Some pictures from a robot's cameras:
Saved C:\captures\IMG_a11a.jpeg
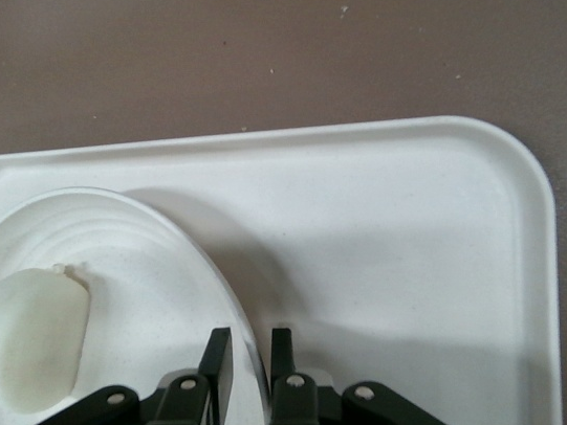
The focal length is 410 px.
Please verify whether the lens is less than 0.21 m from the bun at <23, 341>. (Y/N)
Y
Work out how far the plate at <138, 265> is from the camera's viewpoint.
It's 0.185 m away.
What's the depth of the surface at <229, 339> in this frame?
Close to 0.154 m.
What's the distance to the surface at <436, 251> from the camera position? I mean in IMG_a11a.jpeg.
I'd say 0.149 m.
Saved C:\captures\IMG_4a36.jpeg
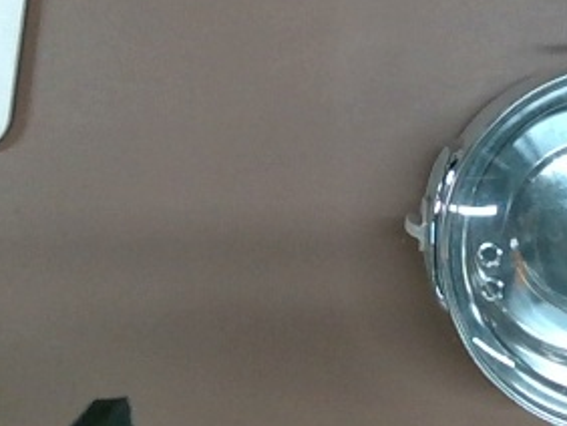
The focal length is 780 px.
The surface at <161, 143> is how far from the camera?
0.666 m, roughly.
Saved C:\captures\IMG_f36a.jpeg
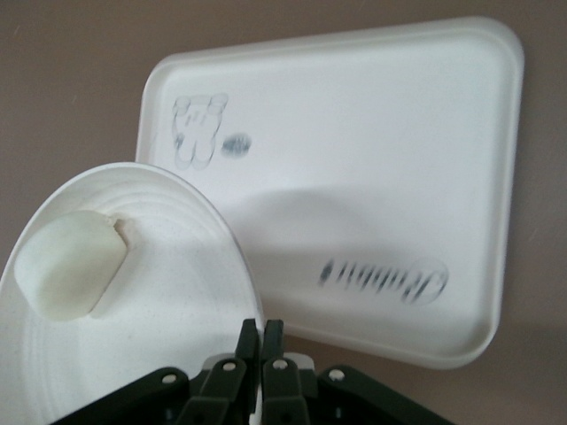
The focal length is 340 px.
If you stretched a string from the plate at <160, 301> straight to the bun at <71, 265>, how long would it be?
Just about 0.051 m.
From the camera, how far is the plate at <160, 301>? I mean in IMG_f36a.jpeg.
About 0.193 m.
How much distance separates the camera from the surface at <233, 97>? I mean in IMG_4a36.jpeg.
It's 0.648 m away.
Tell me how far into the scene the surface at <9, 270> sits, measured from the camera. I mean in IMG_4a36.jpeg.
The surface at <9, 270> sits about 0.707 m away.
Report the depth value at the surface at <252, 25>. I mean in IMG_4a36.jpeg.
It's about 0.638 m away.
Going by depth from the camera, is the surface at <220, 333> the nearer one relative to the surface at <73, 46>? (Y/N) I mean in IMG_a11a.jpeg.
Y
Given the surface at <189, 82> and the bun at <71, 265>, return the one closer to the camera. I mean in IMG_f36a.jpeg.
Should be the bun at <71, 265>.
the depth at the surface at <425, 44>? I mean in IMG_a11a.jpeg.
It's roughly 0.161 m from the lens.
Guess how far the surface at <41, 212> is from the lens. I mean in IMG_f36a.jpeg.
Its depth is about 0.196 m.
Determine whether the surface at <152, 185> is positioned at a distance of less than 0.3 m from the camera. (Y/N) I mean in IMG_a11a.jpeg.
Y
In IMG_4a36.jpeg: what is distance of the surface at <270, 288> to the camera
About 0.661 m from the camera.
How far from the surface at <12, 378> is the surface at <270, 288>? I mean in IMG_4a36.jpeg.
Around 0.234 m.
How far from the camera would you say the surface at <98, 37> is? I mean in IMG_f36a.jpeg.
It's about 0.371 m away.
